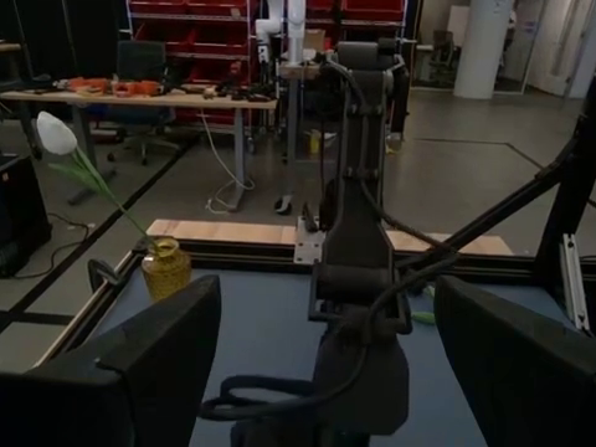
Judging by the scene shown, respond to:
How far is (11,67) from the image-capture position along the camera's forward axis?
136.10 inches

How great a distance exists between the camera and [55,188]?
3.19 metres

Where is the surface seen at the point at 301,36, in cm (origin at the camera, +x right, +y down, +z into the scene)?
(1.9, -114.1, 245.8)

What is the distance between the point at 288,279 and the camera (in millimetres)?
702

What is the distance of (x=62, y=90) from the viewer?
275.6cm

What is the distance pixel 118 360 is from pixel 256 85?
9.692 ft

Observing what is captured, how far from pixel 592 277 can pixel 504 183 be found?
9.769 ft

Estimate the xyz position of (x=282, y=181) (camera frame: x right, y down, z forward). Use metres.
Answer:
(-0.129, -0.347, 3.369)

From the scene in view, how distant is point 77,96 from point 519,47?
18.738 feet

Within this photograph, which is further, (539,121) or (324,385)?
(539,121)

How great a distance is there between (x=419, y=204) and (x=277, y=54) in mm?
1438

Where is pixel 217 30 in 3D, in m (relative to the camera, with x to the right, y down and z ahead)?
(-0.715, -1.724, 3.589)

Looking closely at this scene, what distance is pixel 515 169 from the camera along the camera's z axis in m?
3.71

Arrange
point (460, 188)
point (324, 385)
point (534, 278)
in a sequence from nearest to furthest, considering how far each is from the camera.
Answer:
point (324, 385), point (534, 278), point (460, 188)

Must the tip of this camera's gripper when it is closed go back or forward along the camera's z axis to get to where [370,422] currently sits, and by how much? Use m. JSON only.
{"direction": "forward", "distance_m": 0.132}

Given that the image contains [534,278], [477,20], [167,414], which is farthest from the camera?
[477,20]

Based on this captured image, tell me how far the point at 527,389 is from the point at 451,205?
3.09 metres

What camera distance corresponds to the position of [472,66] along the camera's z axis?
539.8cm

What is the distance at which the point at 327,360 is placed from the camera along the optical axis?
253mm

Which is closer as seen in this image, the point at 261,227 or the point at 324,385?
the point at 324,385

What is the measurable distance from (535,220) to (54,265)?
2.98 m

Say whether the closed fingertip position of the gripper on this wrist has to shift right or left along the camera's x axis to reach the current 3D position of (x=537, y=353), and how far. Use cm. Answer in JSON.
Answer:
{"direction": "right", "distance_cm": 3.1}

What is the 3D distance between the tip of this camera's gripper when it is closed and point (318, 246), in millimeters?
656

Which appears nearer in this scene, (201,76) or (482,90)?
(201,76)

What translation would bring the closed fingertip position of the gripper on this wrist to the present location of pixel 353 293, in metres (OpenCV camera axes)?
(0.035, 0.038, 0.222)

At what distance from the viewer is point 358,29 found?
3622mm

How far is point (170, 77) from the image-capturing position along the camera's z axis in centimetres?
293.5
